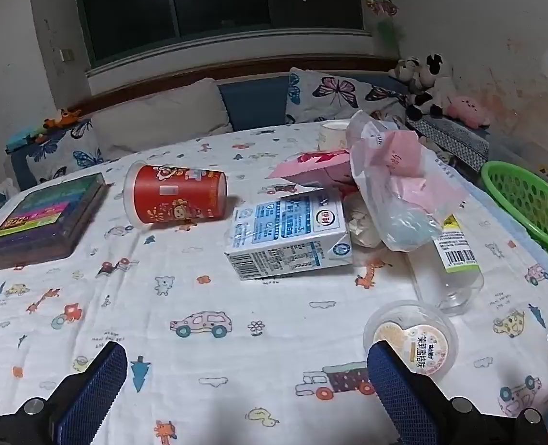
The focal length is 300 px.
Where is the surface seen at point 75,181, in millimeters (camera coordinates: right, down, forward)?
(-364, -89, 463)

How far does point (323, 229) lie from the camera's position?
23.8 centimetres

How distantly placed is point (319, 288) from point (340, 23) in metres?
2.316

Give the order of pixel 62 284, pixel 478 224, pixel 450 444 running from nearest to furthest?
1. pixel 450 444
2. pixel 62 284
3. pixel 478 224

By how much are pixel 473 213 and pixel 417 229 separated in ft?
0.696

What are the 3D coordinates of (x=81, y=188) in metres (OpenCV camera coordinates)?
(-0.326, -0.068, 0.431)

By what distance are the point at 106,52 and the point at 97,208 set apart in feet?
6.553

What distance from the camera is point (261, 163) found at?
1.672 ft

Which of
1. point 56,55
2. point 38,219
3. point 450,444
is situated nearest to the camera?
point 450,444

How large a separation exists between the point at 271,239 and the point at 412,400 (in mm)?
189

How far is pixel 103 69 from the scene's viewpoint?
1655 millimetres

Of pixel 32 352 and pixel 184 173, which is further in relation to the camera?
pixel 184 173

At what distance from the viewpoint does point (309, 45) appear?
1.846 m

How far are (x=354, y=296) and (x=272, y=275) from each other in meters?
0.077

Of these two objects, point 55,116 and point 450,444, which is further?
point 55,116

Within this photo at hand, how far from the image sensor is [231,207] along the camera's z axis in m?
0.390

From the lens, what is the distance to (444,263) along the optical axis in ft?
0.647

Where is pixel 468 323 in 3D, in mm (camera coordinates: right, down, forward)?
(174, 81, 209)

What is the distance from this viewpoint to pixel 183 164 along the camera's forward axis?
1.779ft

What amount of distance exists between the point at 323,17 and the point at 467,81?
1.233 metres

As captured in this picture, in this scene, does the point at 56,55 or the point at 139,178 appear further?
the point at 56,55

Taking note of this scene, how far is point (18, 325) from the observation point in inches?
9.13

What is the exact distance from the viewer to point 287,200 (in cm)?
28.3
